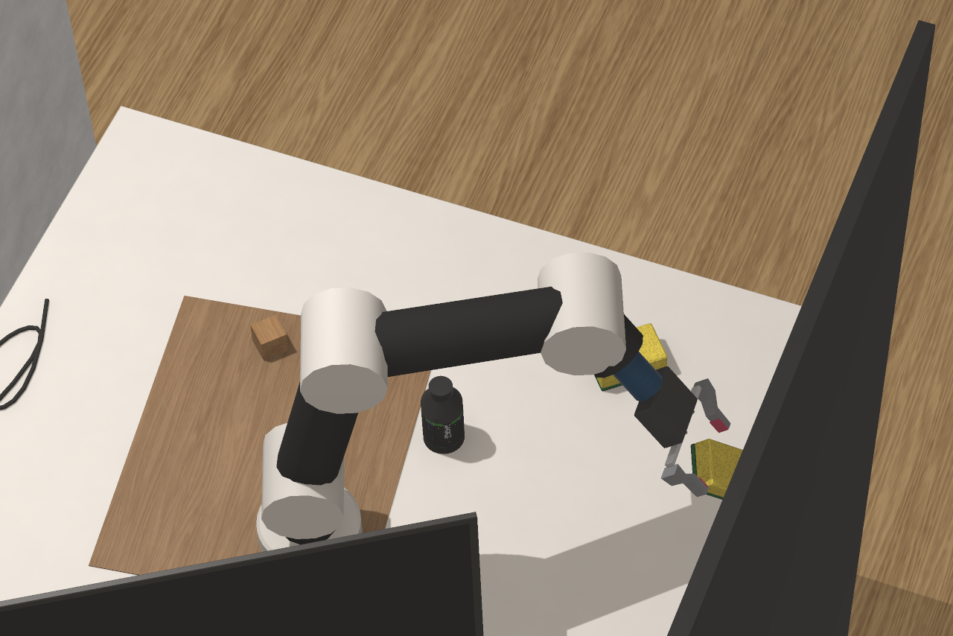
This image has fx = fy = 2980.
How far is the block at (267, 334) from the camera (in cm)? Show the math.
Actual size ≈ 4.8 cm
Endpoints: (262, 320), (276, 355)
Size in the image = √((276 − 262)² + (355 − 320)²) = 38 px
Distance from the camera = focal length × actual size ÷ size in the image = 2980 × 4.8 ÷ 38 = 376.4 cm
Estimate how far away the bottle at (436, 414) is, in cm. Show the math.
Actual size ≈ 5.3 cm
Endpoints: (421, 416), (463, 413)
Size in the image = √((463 − 421)² + (416 − 413)²) = 42 px
Distance from the camera = focal length × actual size ÷ size in the image = 2980 × 5.3 ÷ 42 = 376.0 cm
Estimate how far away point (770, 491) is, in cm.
318.4
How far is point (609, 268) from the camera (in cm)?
344.9
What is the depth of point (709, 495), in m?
3.56
